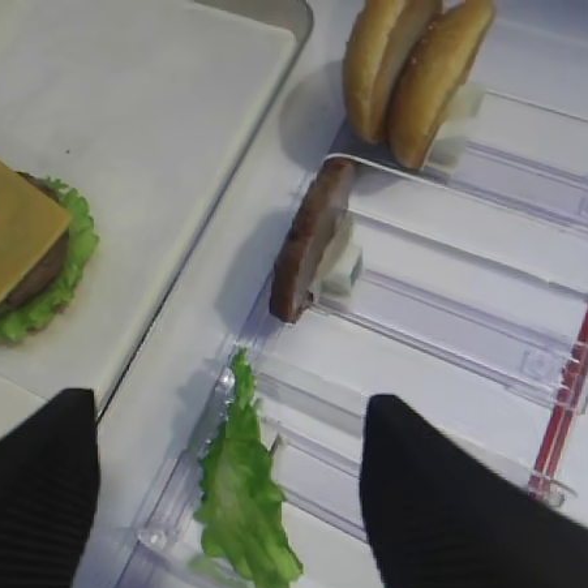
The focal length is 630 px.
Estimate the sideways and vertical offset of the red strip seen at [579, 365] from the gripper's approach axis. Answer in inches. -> Right by 7.4 in; down by 3.9 in.
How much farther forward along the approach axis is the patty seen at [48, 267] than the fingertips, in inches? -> Approx. 9.9 in.
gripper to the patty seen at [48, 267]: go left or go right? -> Left.
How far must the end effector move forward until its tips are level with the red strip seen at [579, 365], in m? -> Approx. 0.207 m.
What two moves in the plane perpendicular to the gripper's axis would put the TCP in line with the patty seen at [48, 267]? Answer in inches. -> Left by 4.4 in; down by 2.2 in.
